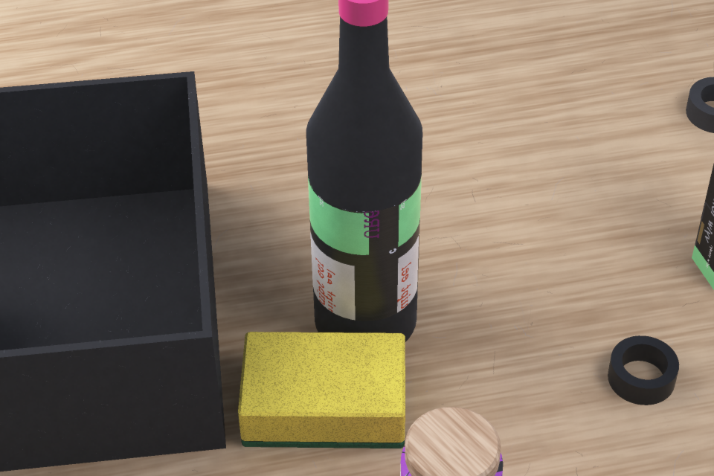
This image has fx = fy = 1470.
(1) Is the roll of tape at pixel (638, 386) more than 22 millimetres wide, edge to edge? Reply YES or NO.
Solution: YES.
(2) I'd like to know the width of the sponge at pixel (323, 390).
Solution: Around 111 millimetres.
